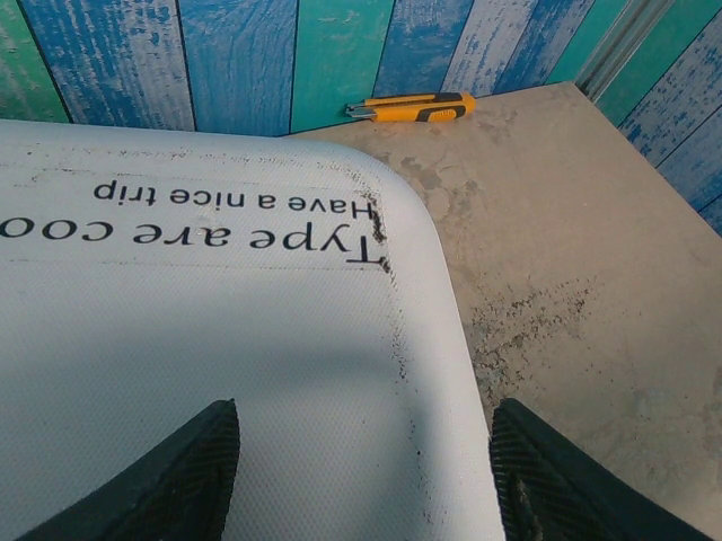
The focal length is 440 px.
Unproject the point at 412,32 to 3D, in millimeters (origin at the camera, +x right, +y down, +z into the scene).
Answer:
(49, -238, 435)

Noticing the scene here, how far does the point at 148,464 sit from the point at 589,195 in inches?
20.84

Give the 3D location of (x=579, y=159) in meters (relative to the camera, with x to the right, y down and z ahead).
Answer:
(0.259, -0.134, 0.524)

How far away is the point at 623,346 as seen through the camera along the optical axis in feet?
1.31

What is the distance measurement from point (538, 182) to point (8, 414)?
49.3 cm

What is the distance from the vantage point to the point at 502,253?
1.394 feet

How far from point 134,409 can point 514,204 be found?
0.43 meters

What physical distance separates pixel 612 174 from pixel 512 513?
0.54 meters

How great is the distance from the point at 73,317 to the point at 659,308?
1.593 ft

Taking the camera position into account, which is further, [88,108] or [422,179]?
[422,179]

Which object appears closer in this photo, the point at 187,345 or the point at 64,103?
the point at 187,345

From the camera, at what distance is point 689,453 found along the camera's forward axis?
0.36m

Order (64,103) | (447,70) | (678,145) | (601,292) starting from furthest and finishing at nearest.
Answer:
(678,145) > (447,70) > (601,292) > (64,103)

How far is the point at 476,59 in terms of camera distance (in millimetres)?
510

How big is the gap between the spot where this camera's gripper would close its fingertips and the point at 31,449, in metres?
0.08

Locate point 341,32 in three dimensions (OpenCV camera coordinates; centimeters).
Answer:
(-2.0, -21.8, 39.9)

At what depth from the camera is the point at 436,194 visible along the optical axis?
44.6 centimetres

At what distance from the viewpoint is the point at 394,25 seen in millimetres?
419

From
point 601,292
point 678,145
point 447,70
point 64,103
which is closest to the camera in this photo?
point 64,103

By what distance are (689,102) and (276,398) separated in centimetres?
66.0

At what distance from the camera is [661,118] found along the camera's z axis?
22.99 inches

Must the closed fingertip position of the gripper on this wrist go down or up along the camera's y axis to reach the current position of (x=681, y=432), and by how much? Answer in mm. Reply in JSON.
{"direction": "down", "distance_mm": 102}

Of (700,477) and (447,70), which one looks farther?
(447,70)

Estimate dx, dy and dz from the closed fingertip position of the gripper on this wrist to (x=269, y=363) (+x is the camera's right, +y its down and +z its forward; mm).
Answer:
(-27, -7, 28)

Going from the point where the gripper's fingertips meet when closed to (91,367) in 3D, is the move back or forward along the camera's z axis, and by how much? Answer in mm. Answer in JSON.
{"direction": "forward", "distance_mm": 19}

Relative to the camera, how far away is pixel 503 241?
43.3 centimetres

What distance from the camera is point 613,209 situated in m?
0.49
